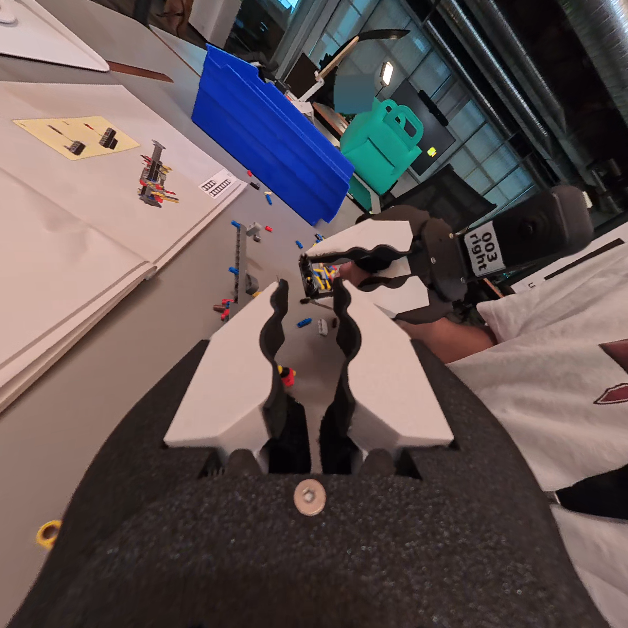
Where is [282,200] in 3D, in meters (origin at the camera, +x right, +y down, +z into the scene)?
(-0.058, -0.211, 0.488)

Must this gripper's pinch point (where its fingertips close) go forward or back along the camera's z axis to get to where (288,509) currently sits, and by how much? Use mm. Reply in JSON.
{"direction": "back", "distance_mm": 104}

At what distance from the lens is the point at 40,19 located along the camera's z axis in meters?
0.32

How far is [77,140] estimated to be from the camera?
0.24 metres

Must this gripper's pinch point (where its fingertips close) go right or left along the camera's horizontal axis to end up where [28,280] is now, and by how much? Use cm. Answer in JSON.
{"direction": "left", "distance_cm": 16.3}

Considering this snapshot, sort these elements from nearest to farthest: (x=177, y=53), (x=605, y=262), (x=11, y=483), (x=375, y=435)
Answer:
(x=375, y=435) < (x=11, y=483) < (x=605, y=262) < (x=177, y=53)

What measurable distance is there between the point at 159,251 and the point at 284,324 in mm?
135

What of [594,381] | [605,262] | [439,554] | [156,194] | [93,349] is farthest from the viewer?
[605,262]

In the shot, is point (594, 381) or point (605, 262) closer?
point (594, 381)

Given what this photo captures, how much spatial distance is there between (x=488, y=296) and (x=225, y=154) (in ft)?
9.53

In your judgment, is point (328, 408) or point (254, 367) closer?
point (254, 367)

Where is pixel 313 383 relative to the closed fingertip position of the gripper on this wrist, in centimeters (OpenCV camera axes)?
(0.0, 8.4, 11.2)

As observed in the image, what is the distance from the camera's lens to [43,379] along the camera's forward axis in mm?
138

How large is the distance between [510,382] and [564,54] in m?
5.57

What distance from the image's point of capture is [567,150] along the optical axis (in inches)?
170.80

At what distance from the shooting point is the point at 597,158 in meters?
4.14

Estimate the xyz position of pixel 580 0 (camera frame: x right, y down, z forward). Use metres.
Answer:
(2.359, -2.782, 2.336)

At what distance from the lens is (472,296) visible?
9.262ft

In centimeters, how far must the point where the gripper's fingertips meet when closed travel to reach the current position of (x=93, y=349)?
13.9

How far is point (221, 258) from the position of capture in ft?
0.93

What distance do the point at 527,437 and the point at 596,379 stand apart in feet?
0.25

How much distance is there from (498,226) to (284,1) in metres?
7.27

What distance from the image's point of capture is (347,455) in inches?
8.32

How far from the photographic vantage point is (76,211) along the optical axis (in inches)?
7.93

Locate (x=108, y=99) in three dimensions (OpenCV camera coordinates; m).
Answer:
(-0.246, -0.256, 0.315)

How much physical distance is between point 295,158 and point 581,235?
0.40 meters
